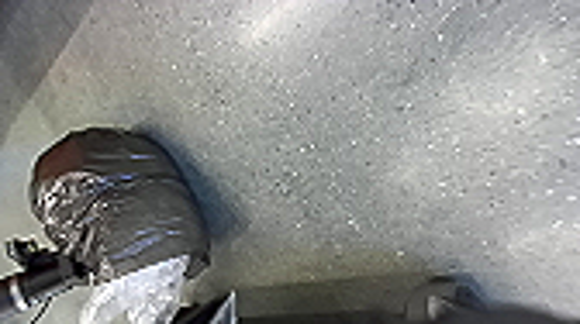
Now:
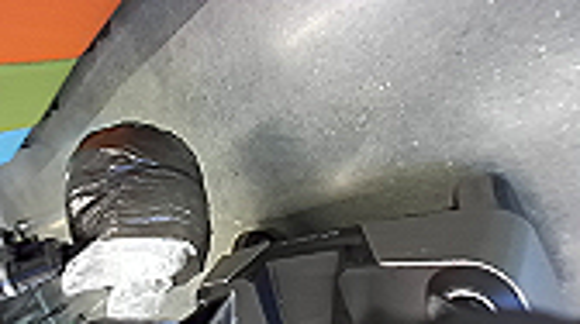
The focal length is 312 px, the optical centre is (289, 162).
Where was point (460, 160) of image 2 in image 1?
[413, 251]
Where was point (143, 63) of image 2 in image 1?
[27, 100]
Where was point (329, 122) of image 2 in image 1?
[246, 188]
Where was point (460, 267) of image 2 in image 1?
out of view
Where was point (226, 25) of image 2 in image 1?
[106, 58]
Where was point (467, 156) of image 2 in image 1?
[422, 247]
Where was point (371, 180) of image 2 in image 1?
[304, 263]
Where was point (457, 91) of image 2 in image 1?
[402, 161]
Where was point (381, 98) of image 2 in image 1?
[304, 163]
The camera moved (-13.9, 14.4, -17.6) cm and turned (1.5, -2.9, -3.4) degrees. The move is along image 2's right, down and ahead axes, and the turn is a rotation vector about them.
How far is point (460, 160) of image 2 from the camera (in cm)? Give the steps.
Same point in image 1: (413, 251)
Lens distortion: small
With the camera's turn undone = (413, 251) rotated by (-1.5, 2.9, 3.4) degrees = (427, 270)
Disparity in y = 270 - 160 = 110 px
Pixels from centre = 270 - 162 = 108 px
Depth = (focal length * move down - pixels from centre * move ahead) / disparity = (312 * 14.4 - 108 * (-17.6)) / 110 = (4492.8 - (-1900.8)) / 110 = 6393.6 / 110 = 58.1 cm
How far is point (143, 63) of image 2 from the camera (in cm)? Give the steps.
Same point in image 1: (27, 100)
Lens distortion: small
With the camera's turn undone = (27, 100) rotated by (-1.5, 2.9, 3.4) degrees = (58, 96)
Disparity in x = 58 - 143 = -85 px
Pixels from centre = 58 - 289 = -231 px
Depth = (focal length * move right - pixels from centre * move ahead) / disparity = (312 * (-13.9) - (-231) * (-17.6)) / (-85) = (-4336.8 - 4065.6) / (-85) = -8402.4 / (-85) = 98.9 cm
